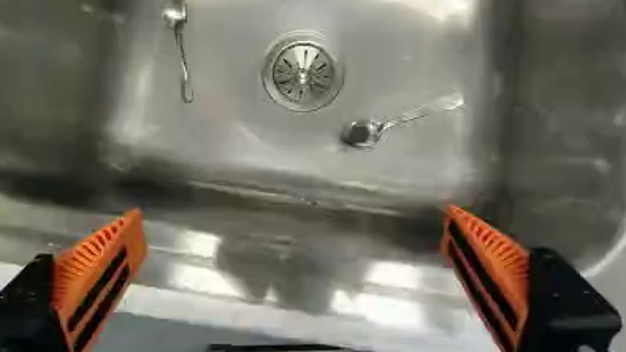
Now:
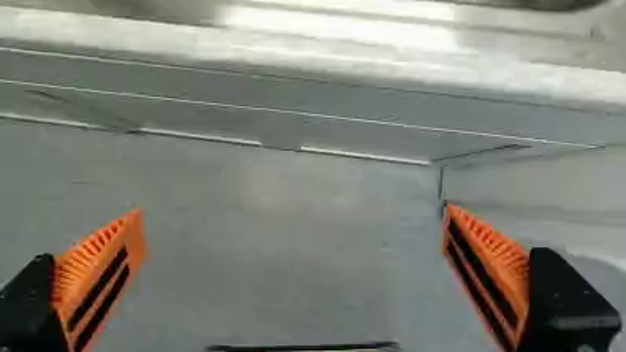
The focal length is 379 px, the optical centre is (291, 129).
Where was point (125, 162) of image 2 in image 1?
hidden
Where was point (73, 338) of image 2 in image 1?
on the gripper
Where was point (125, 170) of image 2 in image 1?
hidden
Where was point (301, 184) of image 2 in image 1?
hidden
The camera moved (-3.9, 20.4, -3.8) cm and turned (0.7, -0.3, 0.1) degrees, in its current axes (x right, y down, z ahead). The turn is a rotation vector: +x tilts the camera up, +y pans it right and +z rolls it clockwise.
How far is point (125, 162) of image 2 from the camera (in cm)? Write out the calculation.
Same point in image 1: hidden, so can't triangulate
Estimated depth ≈ 108.3 cm
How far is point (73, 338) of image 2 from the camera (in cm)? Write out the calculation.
Same point in image 1: it moves with the camera, so can't triangulate
Estimated depth ≈ 12.4 cm
